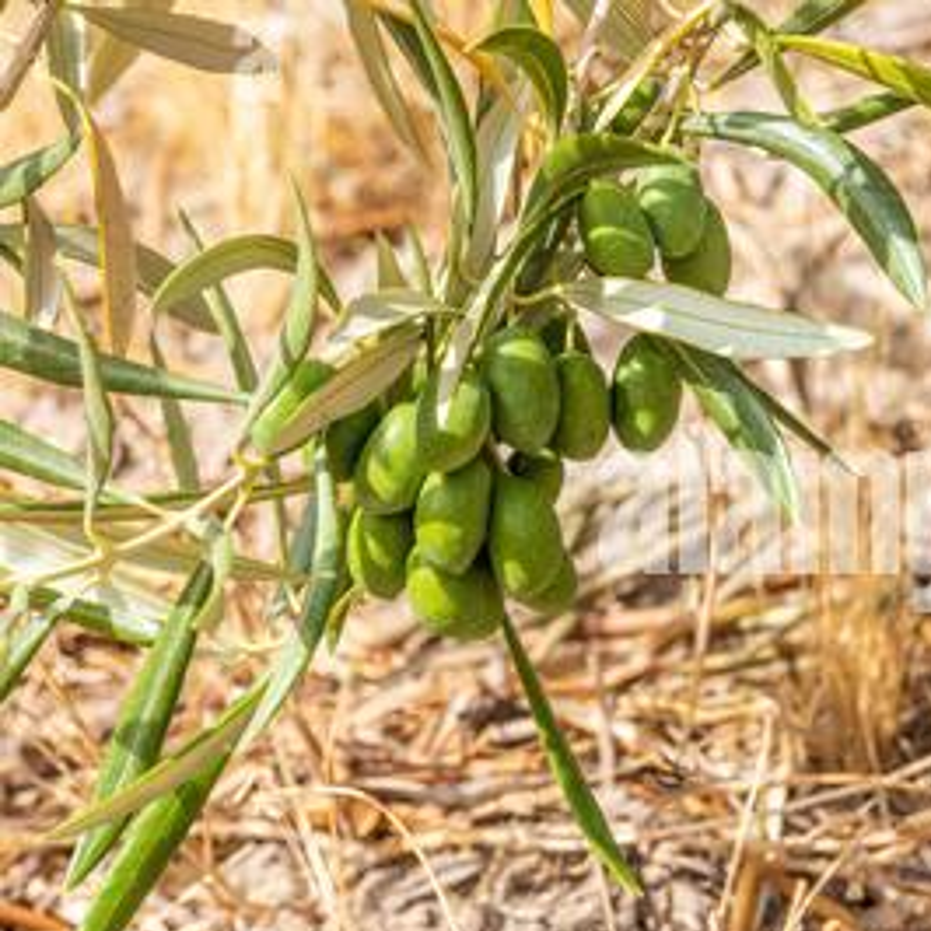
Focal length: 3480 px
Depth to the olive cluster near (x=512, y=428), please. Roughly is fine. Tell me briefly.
Approximately 623 millimeters.
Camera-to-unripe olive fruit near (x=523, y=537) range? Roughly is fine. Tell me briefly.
The depth is 629 millimeters.
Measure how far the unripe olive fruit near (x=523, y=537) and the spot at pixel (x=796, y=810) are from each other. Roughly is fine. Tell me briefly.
Straight line: 313 millimeters.
